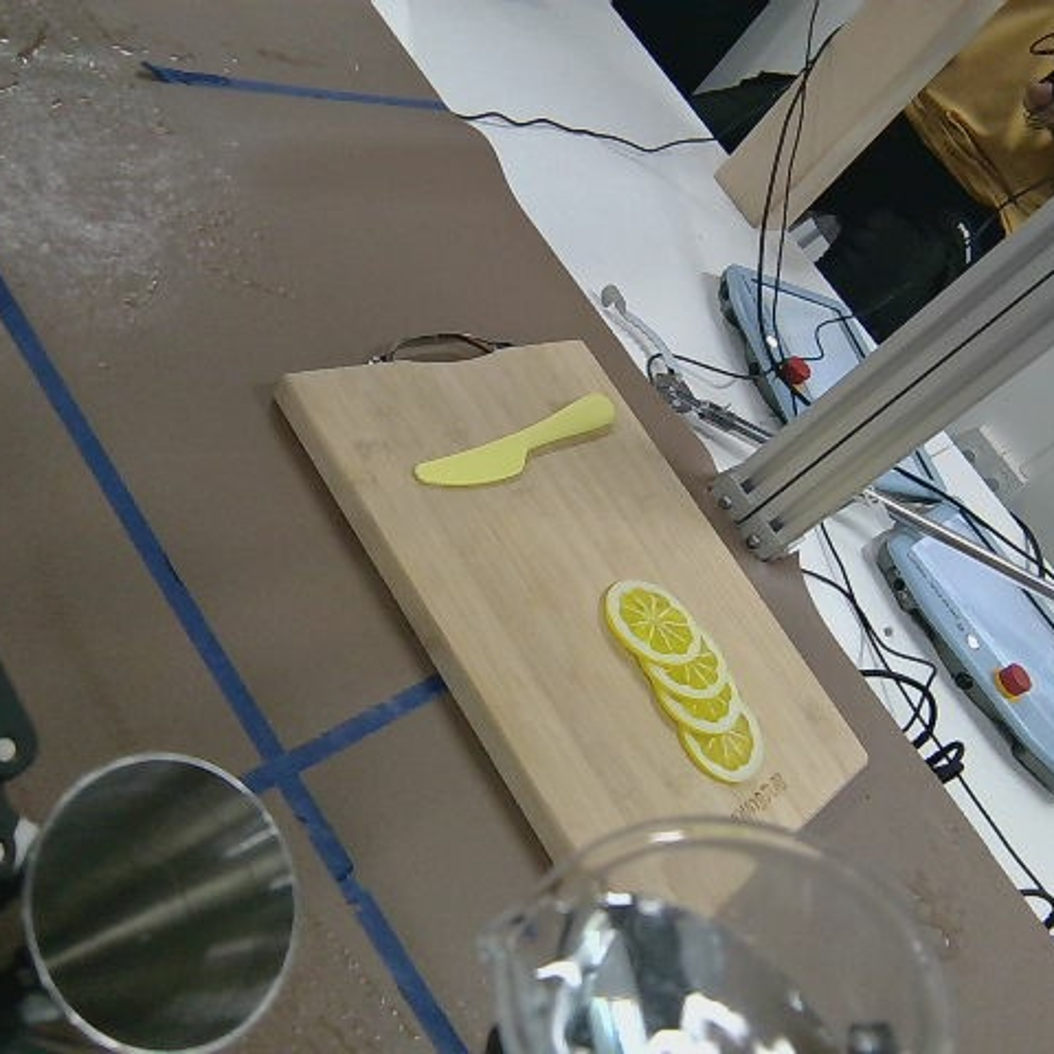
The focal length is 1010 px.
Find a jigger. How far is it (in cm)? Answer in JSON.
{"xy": [161, 892], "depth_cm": 19.2}
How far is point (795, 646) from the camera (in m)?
0.655
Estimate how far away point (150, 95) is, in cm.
58.4
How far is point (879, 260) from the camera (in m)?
1.466
